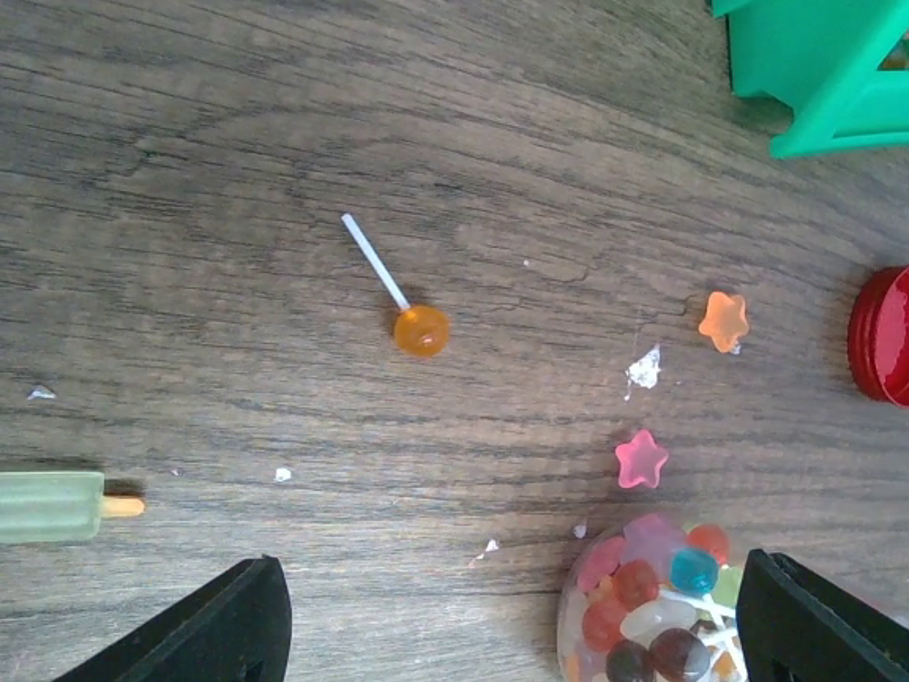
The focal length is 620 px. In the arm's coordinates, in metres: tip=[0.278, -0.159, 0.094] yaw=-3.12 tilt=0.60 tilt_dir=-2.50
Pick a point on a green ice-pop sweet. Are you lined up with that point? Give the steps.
Green ice-pop sweet: pixel (43, 504)
Going straight down, the gripper lands at: (363, 466)
Offset right in the image ≈ -0.072 m
Offset up in the image ≈ 0.002 m
Image right, in the arm's axes = (cos(yaw), sin(yaw)) = (cos(-3.12), sin(-3.12)) = (-1.000, -0.022)
Image up, in the arm's axes = (-sin(yaw), cos(yaw)) = (0.022, -1.000)
Move = offset right × image right + offset up × image up = -0.072 × (-1.000, -0.022) + 0.002 × (0.022, -1.000) = (0.072, 0.000) m
Goal = tip + move = (0.278, -0.159) + (0.072, 0.000) = (0.350, -0.159) m
Distance to move = √(0.072² + 0.000²) = 0.072 m
Lined up (within 0.02 m)? 0.072 ≥ 0.02, so no
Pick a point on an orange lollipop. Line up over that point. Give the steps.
Orange lollipop: pixel (422, 326)
Going straight down, the gripper lands at: (363, 466)
Offset right in the image ≈ 0.017 m
Offset up in the image ≈ 0.039 m
Image right, in the arm's axes = (cos(yaw), sin(yaw)) = (cos(-3.12), sin(-3.12)) = (-1.000, -0.022)
Image up, in the arm's axes = (-sin(yaw), cos(yaw)) = (0.022, -1.000)
Move = offset right × image right + offset up × image up = 0.017 × (-1.000, -0.022) + 0.039 × (0.022, -1.000) = (-0.016, -0.039) m
Goal = tip + move = (0.278, -0.159) + (-0.016, -0.039) = (0.262, -0.198) m
Distance to move = √((-0.016)² + (-0.039)²) = 0.042 m
Lined up to begin with (within 0.02 m)? 0.042 ≥ 0.02, so no
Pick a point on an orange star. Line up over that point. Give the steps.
Orange star: pixel (723, 322)
Going straight down, the gripper lands at: (363, 466)
Offset right in the image ≈ 0.136 m
Offset up in the image ≈ 0.037 m
Image right, in the arm's axes = (cos(yaw), sin(yaw)) = (cos(-3.12), sin(-3.12)) = (-1.000, -0.022)
Image up, in the arm's axes = (-sin(yaw), cos(yaw)) = (0.022, -1.000)
Move = offset right × image right + offset up × image up = 0.136 × (-1.000, -0.022) + 0.037 × (0.022, -1.000) = (-0.135, -0.040) m
Goal = tip + move = (0.278, -0.159) + (-0.135, -0.040) = (0.143, -0.199) m
Distance to move = √((-0.135)² + (-0.040)²) = 0.141 m
Lined up to begin with (within 0.02 m)? 0.141 ≥ 0.02, so no
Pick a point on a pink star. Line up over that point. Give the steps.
Pink star: pixel (639, 457)
Going straight down, the gripper lands at: (363, 466)
Offset right in the image ≈ 0.097 m
Offset up in the image ≈ -0.009 m
Image right, in the arm's axes = (cos(yaw), sin(yaw)) = (cos(-3.12), sin(-3.12)) = (-1.000, -0.022)
Image up, in the arm's axes = (-sin(yaw), cos(yaw)) = (0.022, -1.000)
Move = offset right × image right + offset up × image up = 0.097 × (-1.000, -0.022) + (-0.009) × (0.022, -1.000) = (-0.097, 0.007) m
Goal = tip + move = (0.278, -0.159) + (-0.097, 0.007) = (0.181, -0.152) m
Distance to move = √((-0.097)² + 0.007²) = 0.097 m
Lined up to begin with (within 0.02 m)? 0.097 ≥ 0.02, so no
